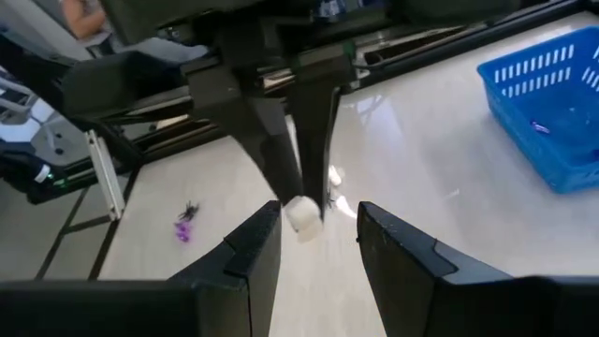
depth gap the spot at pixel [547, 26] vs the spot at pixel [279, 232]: 29.8 centimeters
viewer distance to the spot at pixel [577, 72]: 31.7 centimeters
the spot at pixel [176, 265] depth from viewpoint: 38.5 centimeters
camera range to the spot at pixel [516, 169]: 29.5 centimeters
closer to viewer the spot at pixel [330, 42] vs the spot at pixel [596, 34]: the spot at pixel [330, 42]
